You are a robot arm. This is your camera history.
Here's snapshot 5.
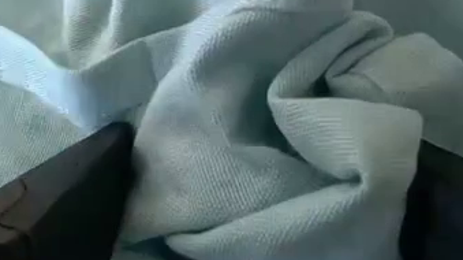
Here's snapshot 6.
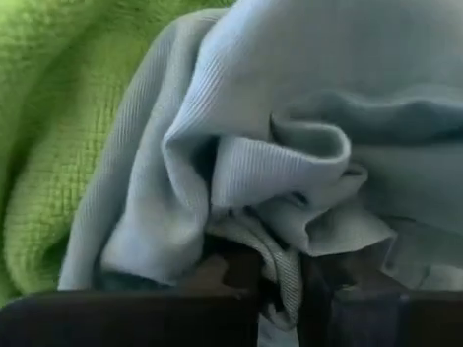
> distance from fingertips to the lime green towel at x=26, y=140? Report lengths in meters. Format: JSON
{"value_m": 0.087}
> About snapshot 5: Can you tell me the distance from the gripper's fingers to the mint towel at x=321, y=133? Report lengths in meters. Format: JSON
{"value_m": 0.031}
